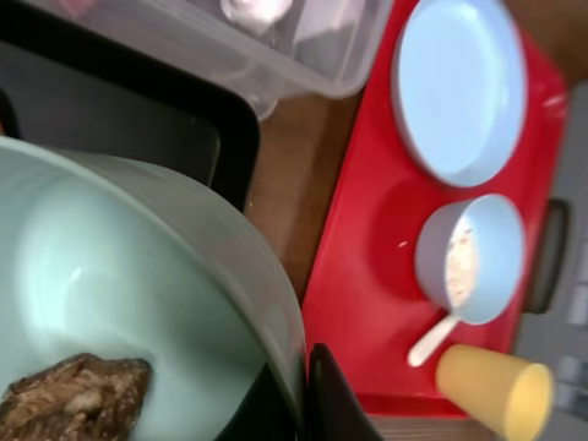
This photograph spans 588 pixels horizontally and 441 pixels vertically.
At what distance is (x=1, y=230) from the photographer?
0.329ft

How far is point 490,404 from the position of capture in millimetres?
339

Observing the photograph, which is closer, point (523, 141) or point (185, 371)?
point (185, 371)

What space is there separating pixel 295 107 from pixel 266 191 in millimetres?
67

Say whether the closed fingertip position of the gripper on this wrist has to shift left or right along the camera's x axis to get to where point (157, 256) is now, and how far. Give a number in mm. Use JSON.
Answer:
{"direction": "left", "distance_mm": 38}

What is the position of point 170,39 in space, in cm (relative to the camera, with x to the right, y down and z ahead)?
(-7.4, -10.9, 24.1)

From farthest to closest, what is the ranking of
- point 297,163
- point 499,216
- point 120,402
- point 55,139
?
point 499,216
point 297,163
point 55,139
point 120,402

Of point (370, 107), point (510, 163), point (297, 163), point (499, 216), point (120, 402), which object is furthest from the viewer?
point (510, 163)

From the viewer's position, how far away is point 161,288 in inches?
4.32

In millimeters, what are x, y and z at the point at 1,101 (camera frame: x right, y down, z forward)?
(-149, -61, 205)

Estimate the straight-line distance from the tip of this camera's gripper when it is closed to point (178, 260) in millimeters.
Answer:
41

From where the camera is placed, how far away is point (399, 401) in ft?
1.212

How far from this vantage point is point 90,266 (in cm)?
11.0

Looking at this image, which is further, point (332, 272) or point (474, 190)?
point (474, 190)

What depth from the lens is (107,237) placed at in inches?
4.16

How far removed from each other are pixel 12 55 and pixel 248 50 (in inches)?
5.05

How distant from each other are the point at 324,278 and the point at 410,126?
154mm

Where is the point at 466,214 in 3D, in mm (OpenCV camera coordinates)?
(169, -5, 384)

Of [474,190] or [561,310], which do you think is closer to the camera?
[474,190]

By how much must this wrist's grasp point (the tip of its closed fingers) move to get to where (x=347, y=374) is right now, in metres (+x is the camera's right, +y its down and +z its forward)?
(0.044, 0.098, 0.244)

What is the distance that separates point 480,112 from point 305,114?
0.206 meters

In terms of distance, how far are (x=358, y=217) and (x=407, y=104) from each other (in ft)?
0.357

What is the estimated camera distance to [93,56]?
213 millimetres

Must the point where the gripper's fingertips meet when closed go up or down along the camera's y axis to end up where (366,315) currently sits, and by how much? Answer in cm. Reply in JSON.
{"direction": "down", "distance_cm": 4.8}

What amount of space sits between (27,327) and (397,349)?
1.055 feet

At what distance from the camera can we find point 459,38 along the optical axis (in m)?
0.371

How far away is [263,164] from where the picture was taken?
28.6cm
